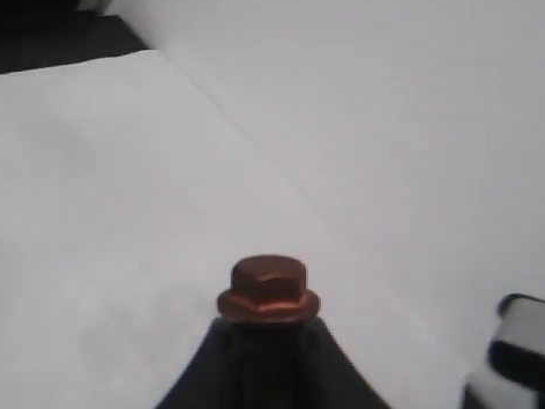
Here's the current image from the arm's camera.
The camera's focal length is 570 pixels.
**Which sits in front relative to the camera, pixel (260,59) or pixel (194,285)?**
pixel (194,285)

**Could you tell me how far apart pixel (465,5) and pixel (194,285) really are, in inches?**
approx. 14.5 in

**How far is pixel (260,59) away from pixel (71,180), in inches?**
approx. 10.9 in

**Depth-wise, which is further back, pixel (452,284) or pixel (493,361)?**
pixel (452,284)

**Find the distance between pixel (124,252) and the camera. Measure in inches.**
approx. 18.8 in

